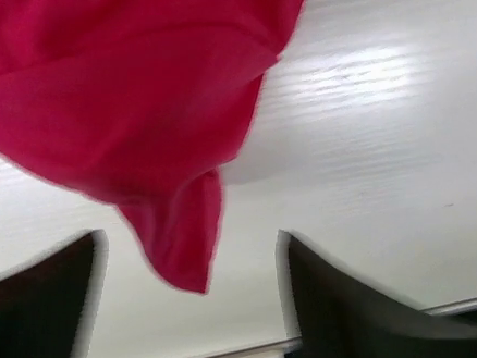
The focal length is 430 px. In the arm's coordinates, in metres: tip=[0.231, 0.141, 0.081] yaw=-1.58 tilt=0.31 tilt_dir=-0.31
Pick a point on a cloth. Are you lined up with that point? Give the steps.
Cloth: at (104, 56)
Going straight down, the gripper lands at: (189, 231)
Gap right in the image ≈ -0.026 m
Gap up in the image ≈ 0.058 m
Image right, in the arm's axes = (cos(yaw), sin(yaw)) = (cos(-1.58), sin(-1.58)) = (-0.009, -1.000)
Image up, in the arm's axes = (-sin(yaw), cos(yaw)) = (1.000, -0.009)
Move = gap right × image right + gap up × image up = -0.026 × (-0.009, -1.000) + 0.058 × (1.000, -0.009) = (0.058, 0.025) m
New position = tip + move = (0.231, 0.141) + (0.058, 0.025) = (0.289, 0.166) m
Distance to move = √(0.058² + 0.025²) = 0.063 m
Lined up (within 0.02 m)? 0.063 ≥ 0.02, so no
